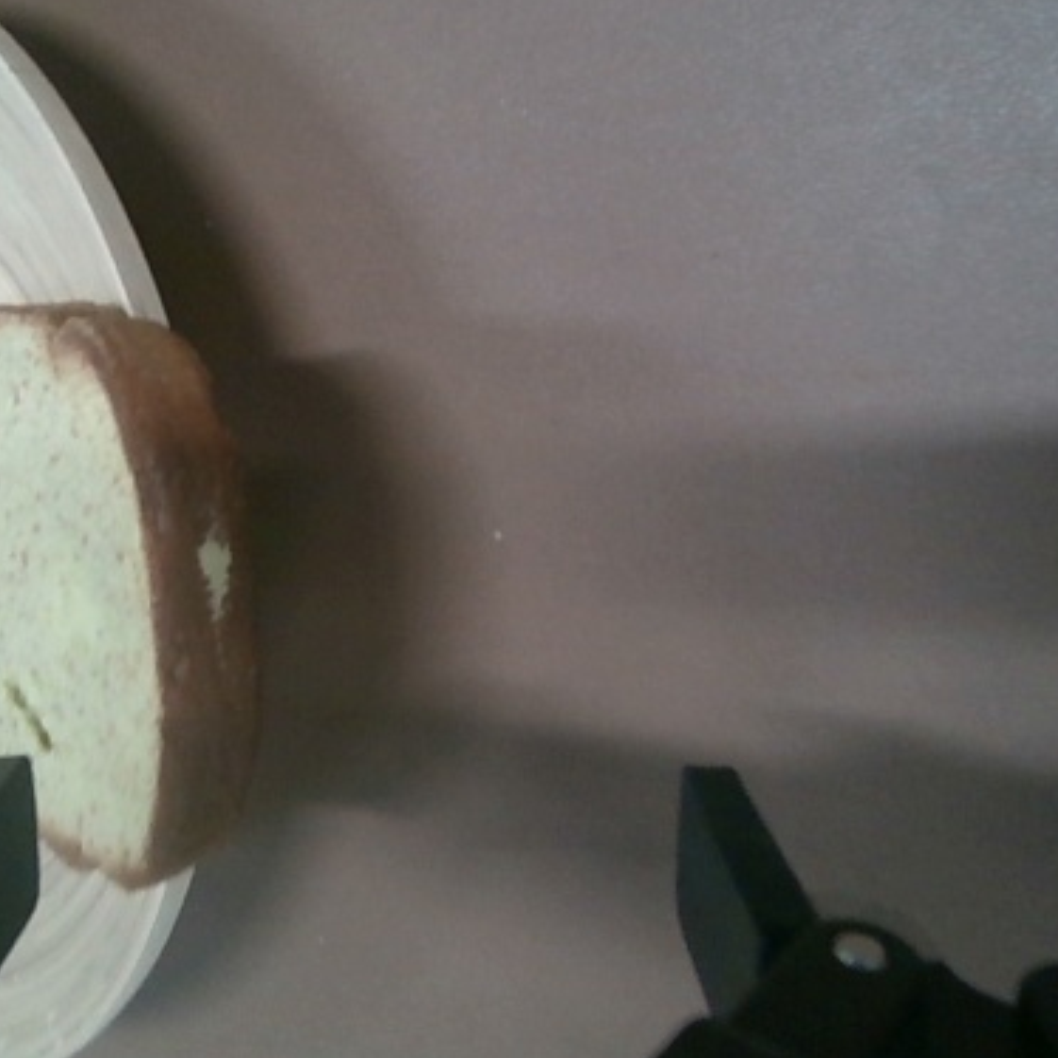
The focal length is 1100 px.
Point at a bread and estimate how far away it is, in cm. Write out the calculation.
Location: (97, 646)
Edge pixels: (59, 305), (121, 885)
Apparent span = √((121 − 59)² + (885 − 305)²) = 583 px
Physical span ≈ 10.5 cm
Depth = focal length × physical span / apparent span = 1100 × 10.5 / 583 = 19.8 cm
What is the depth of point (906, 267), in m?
0.173
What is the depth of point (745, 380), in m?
0.189
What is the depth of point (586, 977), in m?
0.217
